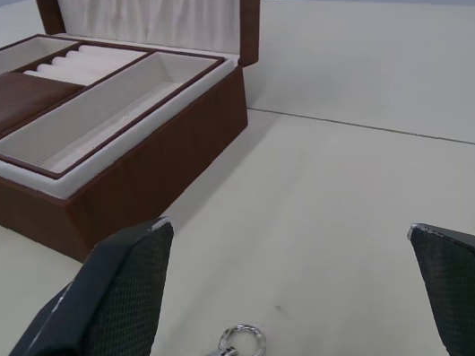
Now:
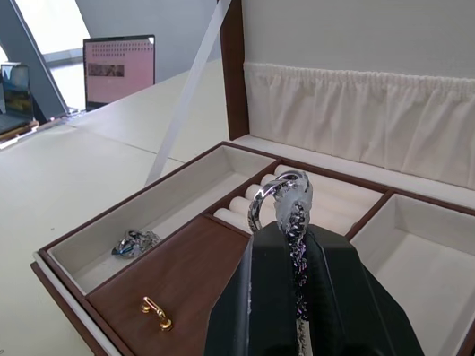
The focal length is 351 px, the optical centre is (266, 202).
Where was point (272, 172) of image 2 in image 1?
[76, 49]
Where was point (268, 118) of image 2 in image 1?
[77, 15]
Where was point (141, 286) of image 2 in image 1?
out of view
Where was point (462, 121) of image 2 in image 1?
[195, 1]
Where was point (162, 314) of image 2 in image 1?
out of view
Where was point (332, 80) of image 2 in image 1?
out of view
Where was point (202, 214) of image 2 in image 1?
[9, 73]
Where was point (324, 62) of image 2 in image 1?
out of view
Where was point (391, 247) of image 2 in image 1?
[157, 90]
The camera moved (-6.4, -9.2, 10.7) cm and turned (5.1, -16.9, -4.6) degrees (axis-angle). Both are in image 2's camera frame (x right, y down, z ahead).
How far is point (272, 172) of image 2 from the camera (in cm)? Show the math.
In image 1: (76, 49)
Lens distortion: small
Without the rotation = (76, 49) rotated by (-5.1, 16.9, 4.6) degrees = (208, 89)
Shift in y = 89 - 172 = -83 px
Pixels from centre = 89 - 202 = -113 px
Depth = (focal length × move down - pixels from centre × move ahead) / shift = (351 × (-9.2) - (-113) × 10.7) / (-83) = (-3229.2 - (-1209.1)) / (-83) = -2020.1 / (-83) = 24.3 cm
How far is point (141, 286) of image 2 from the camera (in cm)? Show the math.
In image 1: out of view, so can't triangulate
Estimated depth ≈ 16.7 cm
